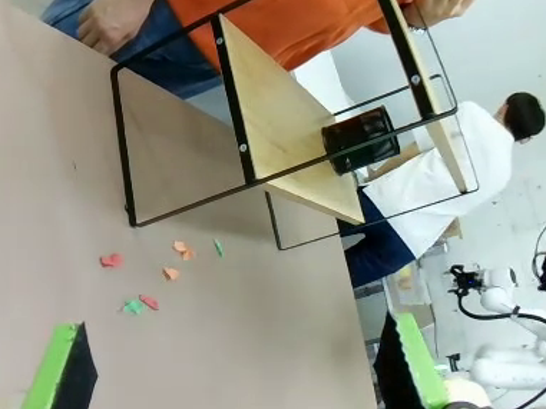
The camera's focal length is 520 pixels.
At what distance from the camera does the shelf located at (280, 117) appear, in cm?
roughly 61.2 cm
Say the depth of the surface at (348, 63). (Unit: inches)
roughly 106.3 in
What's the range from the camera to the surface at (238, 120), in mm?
roughly 510 mm
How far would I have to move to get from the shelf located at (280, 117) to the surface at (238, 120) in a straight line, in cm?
roughly 11.3 cm
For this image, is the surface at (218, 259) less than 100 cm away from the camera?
yes
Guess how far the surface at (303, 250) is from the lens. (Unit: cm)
roughly 104.5 cm
